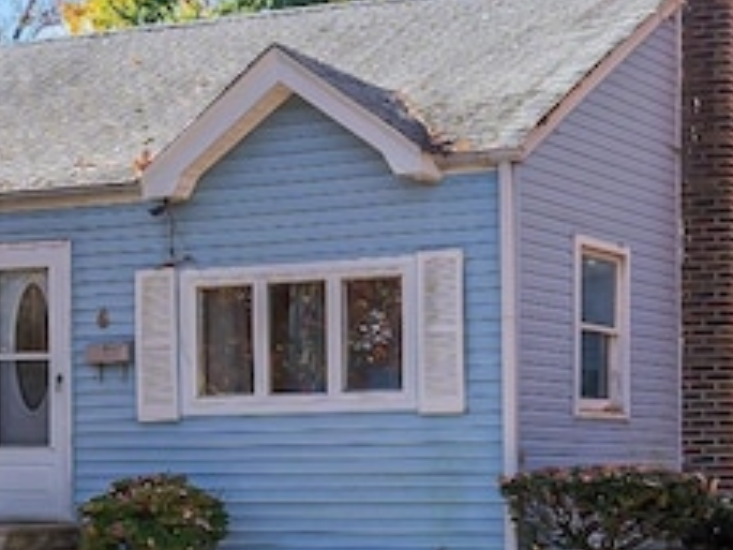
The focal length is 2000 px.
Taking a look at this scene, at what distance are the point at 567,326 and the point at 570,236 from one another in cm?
68

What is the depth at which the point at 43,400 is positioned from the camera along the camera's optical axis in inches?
645

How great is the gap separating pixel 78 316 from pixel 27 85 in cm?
393

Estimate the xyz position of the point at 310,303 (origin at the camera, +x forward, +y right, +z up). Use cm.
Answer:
(1506, -42, -22)

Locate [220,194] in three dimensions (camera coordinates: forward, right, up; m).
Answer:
(15.41, -1.12, 0.61)

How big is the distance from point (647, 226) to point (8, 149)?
5597 mm

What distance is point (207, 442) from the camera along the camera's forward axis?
50.3ft

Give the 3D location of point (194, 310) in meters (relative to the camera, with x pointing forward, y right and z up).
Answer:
(15.48, -1.33, -0.28)

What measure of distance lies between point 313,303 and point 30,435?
2.92m

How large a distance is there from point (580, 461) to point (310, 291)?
242 centimetres

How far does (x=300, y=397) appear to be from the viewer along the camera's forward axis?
1492 centimetres

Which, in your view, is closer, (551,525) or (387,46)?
(551,525)

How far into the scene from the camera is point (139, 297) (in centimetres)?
1563

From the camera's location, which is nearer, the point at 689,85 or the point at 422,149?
the point at 422,149

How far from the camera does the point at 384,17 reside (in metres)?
18.2

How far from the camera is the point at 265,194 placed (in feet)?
49.8

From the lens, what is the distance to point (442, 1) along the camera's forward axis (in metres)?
18.2

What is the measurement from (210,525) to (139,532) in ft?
1.71

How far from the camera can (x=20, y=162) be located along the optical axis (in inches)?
673

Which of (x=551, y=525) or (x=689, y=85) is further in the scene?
(x=689, y=85)

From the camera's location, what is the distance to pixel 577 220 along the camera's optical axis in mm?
15129
